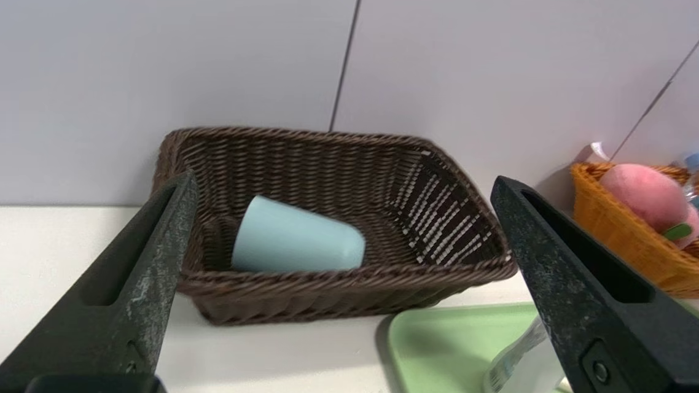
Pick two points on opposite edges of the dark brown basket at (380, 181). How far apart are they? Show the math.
Real span ~ 18.5 cm
Edge pixels: (330, 133), (338, 316)
Span in pixels = sqrt((338 - 330)**2 + (316 - 133)**2) = 183 px
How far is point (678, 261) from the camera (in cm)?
38.7
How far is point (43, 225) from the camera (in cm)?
40.0
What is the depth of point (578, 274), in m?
0.081
